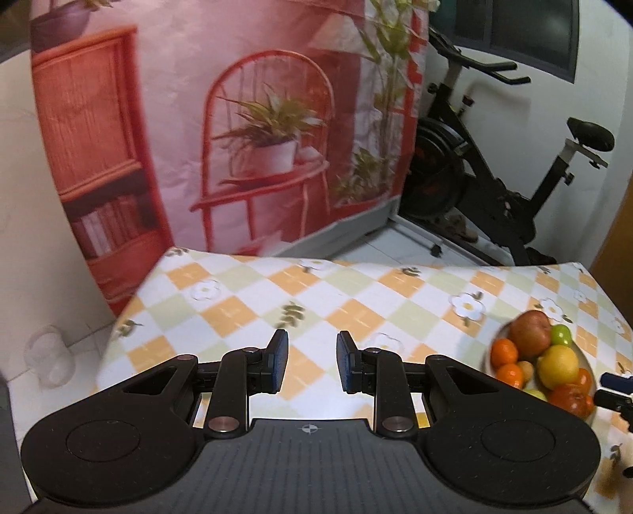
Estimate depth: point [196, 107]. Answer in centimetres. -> Roughly 54.5 cm.
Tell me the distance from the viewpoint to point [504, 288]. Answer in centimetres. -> It's 42.3 cm away.
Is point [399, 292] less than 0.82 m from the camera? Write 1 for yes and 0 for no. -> 1
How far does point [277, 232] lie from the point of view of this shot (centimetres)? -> It's about 91.9 cm away.
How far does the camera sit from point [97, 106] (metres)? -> The depth is 0.394 m.
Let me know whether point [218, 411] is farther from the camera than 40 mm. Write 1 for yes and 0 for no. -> 1
